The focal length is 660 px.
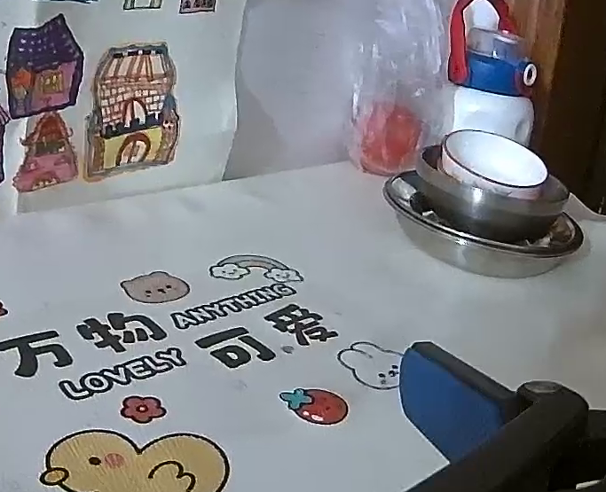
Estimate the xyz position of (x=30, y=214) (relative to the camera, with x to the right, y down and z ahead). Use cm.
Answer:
(-18.9, -2.1, 43.5)

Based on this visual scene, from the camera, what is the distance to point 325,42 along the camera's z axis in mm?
611

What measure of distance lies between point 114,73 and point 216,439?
29.6cm

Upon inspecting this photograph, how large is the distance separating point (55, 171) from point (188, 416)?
0.244 meters

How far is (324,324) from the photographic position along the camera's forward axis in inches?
14.91

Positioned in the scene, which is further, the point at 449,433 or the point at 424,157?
the point at 424,157

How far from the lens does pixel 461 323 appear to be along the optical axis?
0.406 meters

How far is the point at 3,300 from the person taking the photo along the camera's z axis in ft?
1.085

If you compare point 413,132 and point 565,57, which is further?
point 565,57

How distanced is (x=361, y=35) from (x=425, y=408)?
57.0cm

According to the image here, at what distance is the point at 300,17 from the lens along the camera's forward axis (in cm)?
57.5

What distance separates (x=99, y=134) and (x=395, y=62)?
0.888ft

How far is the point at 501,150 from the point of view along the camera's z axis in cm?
52.5

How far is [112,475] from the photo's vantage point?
23.7 centimetres

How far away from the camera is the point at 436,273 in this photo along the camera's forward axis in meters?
0.465

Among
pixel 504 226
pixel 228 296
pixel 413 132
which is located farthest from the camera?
pixel 413 132

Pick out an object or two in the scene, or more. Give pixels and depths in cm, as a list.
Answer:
- hanging plastic bag (395, 58): 57.5 cm
- steel bowl (490, 199): 47.4 cm
- steel plate (490, 247): 45.1 cm

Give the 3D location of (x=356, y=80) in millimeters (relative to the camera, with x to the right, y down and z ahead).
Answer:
(54, -158, 627)
